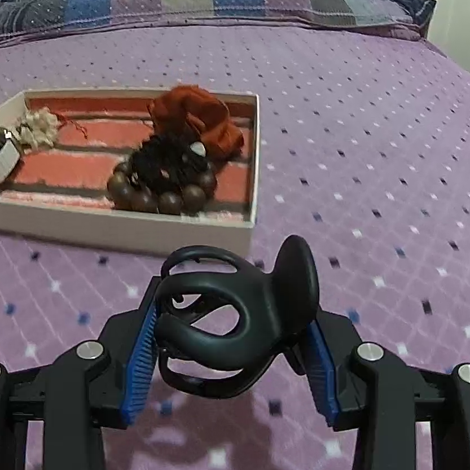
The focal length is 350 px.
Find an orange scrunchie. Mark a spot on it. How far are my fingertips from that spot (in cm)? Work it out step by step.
Where the fingertips would meet: pixel (227, 295), depth ≈ 12.9 cm
Orange scrunchie: pixel (192, 111), depth ≈ 30.4 cm
Ahead = object depth - fingertip depth = 30.4 - 12.9 = 17.5 cm
Right of the fingertips ≈ -3.0 cm
Down from the fingertips ≈ -11.5 cm
Total distance = sqrt(ahead^2 + right^2 + down^2) = sqrt(17.5^2 + (-3.0)^2 + (-11.5)^2) = 21.2 cm
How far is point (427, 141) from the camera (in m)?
0.391
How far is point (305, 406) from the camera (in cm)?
14.7
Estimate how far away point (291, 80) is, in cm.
54.4
